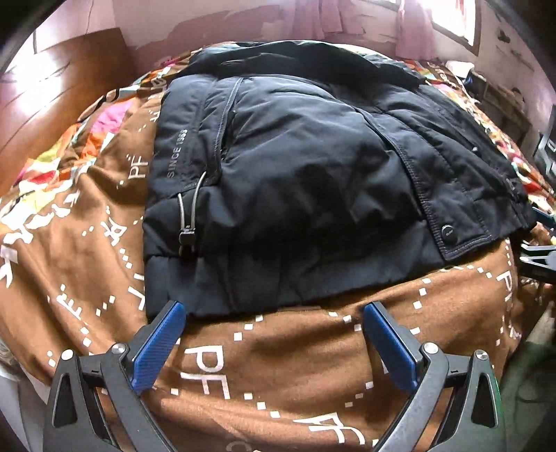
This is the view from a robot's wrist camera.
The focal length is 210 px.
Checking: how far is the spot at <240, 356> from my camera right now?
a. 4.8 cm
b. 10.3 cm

b. 10.3 cm

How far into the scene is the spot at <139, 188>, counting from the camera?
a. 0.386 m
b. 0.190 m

b. 0.190 m

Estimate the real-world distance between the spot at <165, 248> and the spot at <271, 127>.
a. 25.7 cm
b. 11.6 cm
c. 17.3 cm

b. 11.6 cm

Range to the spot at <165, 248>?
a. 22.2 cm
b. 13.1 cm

b. 13.1 cm

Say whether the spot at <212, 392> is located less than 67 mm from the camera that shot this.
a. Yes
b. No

b. No

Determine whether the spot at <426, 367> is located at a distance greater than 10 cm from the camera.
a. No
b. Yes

a. No

